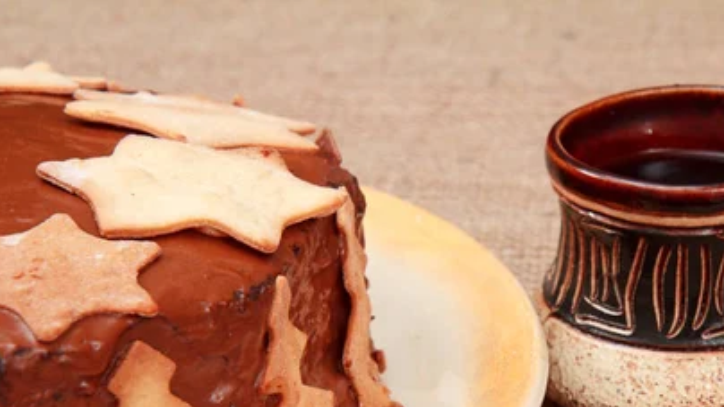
Operator: camera to the star-shaped cookie seen at [192, 192] distance pls
Answer in a sentence.
Robot: The star-shaped cookie seen at [192, 192] is at a depth of 54.9 centimeters.
Operator: The point at [246, 368] or the point at [422, 384]: which one is nearer the camera? Answer in a sentence.
Robot: Looking at the point at [246, 368] and the point at [422, 384], the camera sits closer to the point at [246, 368].
Operator: The brown glazed mug seen at [708, 262] is less than 130 centimeters from camera, true? (Y/N)
Robot: Y
